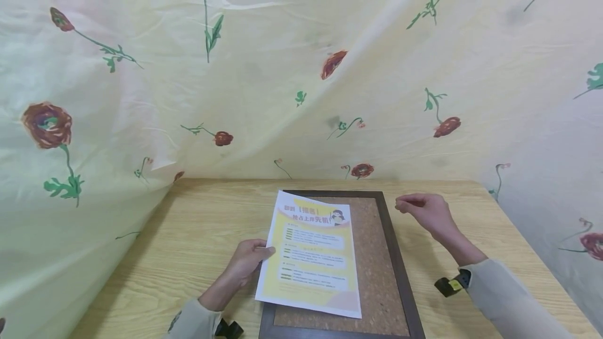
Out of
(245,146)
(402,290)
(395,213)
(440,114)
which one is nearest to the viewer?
(402,290)

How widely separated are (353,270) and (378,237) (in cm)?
11.7

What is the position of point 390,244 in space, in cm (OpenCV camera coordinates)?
(23.0, 20.0, 53.4)

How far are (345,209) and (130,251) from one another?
586 millimetres

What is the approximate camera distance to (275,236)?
0.529 metres

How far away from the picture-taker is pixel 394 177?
2.330 ft

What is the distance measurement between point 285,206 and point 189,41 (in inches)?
17.63

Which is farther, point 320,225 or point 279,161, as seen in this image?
point 279,161

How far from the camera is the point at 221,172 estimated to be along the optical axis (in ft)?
2.490

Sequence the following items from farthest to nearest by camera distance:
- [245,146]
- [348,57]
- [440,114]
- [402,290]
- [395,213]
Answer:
[245,146]
[395,213]
[440,114]
[402,290]
[348,57]

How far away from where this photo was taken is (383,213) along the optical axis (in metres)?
0.609

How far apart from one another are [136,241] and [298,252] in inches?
17.79

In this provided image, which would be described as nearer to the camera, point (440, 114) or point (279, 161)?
point (440, 114)

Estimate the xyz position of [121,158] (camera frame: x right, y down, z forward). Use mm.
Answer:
(-375, -27, 484)

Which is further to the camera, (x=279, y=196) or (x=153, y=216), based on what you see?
(x=153, y=216)

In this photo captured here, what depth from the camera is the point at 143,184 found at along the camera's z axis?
55.1 cm

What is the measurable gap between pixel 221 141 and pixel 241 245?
0.339 metres

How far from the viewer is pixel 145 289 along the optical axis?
0.510m

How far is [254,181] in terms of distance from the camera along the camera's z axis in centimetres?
76.9

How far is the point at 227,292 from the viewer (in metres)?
0.399

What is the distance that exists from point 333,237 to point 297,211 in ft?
0.379

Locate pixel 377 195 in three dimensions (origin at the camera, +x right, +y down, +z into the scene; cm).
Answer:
(24.5, 8.3, 65.4)

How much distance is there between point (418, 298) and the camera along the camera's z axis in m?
0.450
